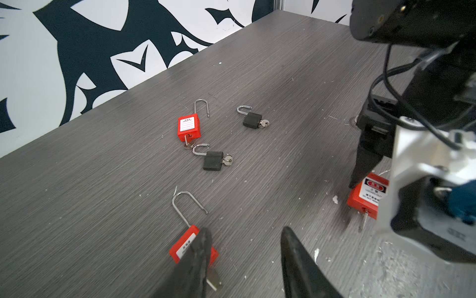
Prompt: Suppose a sound pulse were emitted from the camera. Which would it hit sooner, the red padlock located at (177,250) or the lock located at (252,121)?
Response: the red padlock

Prompt: Does nudging the red padlock toward the right edge of the picture mean closing in on the lock sideways?
Response: yes

Prompt: Moving straight at a fixed speed, which of the lock or the red padlock would take the camera more seconds to touch?
Response: the lock

Prompt: Swiping the red padlock toward the gripper: right or left, from the camera's view?
Response: right

Prompt: A graduated filter darkens the photo progressively toward its top edge. Which of the red padlock or the lock gets darkened more?
Response: the lock

Prompt: If this image were a map with north pointing up, which of the red padlock or the lock would lie further north?
Response: the lock

